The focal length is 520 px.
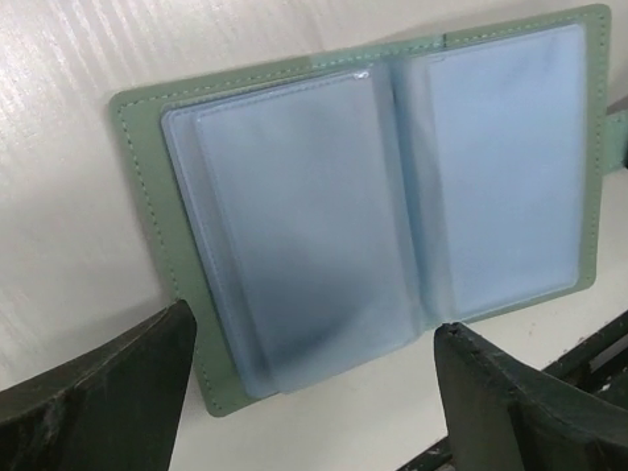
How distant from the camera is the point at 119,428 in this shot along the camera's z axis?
10.1 cm

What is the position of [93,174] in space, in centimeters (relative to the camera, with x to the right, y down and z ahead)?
(-6.1, -1.7, 14.5)

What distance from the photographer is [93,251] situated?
0.150 meters

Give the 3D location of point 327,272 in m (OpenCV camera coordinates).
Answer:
(0.005, 0.012, 0.165)

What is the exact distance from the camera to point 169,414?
5.14 inches

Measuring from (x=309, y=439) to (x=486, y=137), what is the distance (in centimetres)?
12.7

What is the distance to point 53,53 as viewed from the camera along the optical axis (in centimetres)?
13.6

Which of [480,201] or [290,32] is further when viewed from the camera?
[480,201]

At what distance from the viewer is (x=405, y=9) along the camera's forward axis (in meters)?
0.165

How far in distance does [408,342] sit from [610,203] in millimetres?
112

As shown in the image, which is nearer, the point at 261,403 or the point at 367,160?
the point at 367,160

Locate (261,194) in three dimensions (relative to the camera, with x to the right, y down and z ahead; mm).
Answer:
(-15, -12, 152)

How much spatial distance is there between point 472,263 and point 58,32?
14.5 centimetres

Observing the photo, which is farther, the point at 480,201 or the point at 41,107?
the point at 480,201

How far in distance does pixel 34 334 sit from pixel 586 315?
0.221 metres

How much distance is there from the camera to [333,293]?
167mm

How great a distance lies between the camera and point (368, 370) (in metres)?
0.194

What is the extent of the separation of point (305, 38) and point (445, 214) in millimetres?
72

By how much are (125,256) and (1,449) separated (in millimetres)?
91

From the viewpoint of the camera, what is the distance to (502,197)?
0.180 metres

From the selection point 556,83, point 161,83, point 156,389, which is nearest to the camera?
point 156,389

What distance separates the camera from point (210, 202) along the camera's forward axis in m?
0.148

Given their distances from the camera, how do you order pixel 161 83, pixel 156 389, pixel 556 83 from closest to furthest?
pixel 156 389 < pixel 161 83 < pixel 556 83
